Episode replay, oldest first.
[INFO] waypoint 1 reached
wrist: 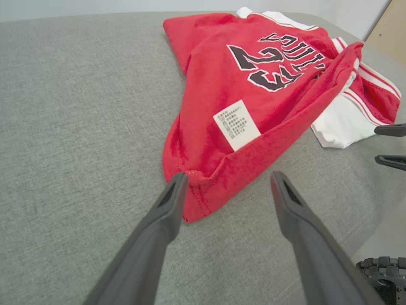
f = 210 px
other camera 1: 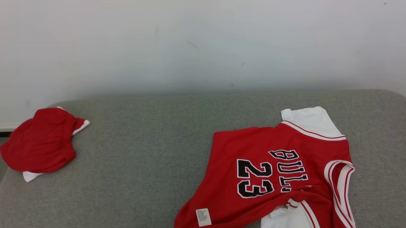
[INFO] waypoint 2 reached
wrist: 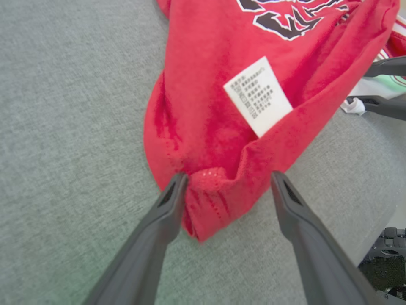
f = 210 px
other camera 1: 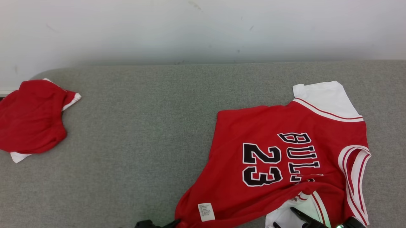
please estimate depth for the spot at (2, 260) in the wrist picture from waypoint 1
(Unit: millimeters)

123 millimetres

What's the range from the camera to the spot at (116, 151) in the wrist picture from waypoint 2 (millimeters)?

111 millimetres

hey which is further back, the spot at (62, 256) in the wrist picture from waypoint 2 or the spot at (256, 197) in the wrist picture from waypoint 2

the spot at (256, 197) in the wrist picture from waypoint 2

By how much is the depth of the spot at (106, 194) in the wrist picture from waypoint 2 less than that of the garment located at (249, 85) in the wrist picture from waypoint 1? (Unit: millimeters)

129 millimetres

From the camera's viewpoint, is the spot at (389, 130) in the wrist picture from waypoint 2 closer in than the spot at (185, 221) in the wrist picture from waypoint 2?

no

